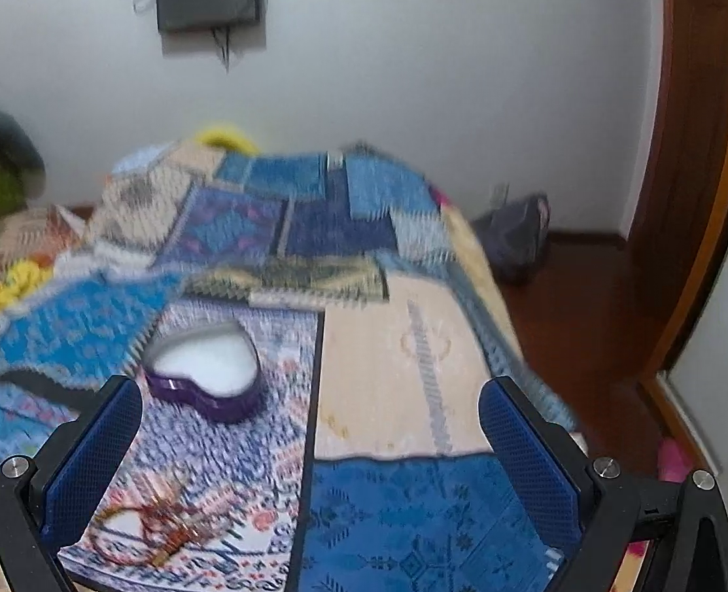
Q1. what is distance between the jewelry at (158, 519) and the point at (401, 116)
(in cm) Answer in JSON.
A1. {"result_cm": 157.4}

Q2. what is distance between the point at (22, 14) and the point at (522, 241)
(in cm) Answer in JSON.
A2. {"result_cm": 235.8}

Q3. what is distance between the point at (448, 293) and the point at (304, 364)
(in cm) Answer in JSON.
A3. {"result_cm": 22.9}

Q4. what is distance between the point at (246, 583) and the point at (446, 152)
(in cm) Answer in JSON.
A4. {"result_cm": 167.0}

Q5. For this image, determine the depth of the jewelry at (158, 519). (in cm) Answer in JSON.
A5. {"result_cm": 21.1}

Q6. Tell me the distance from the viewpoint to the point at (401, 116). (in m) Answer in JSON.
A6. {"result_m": 1.497}

